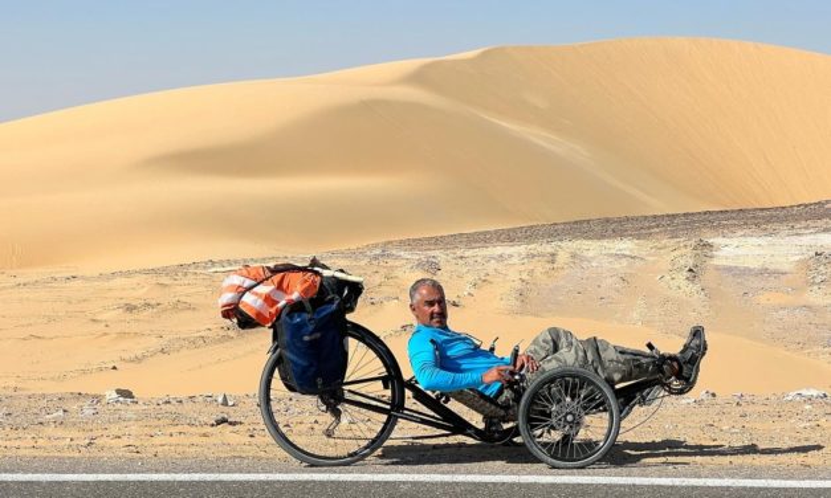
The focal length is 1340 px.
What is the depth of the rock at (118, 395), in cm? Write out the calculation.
Edge pixels: (104, 395), (135, 395)
True size ≈ 22.8 cm
Size in pixels = 135 - 104 = 31 px
Depth = focal length * true size / size in pixels = 1340 * 22.8 / 31 = 985.5 cm
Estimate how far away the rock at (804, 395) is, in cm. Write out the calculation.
Edge pixels: (784, 395), (830, 394)
True size ≈ 34.4 cm
Size in pixels = sqrt((830 - 784)^2 + (395 - 394)^2) = 46 px
Depth = focal length * true size / size in pixels = 1340 * 34.4 / 46 = 1002.1 cm
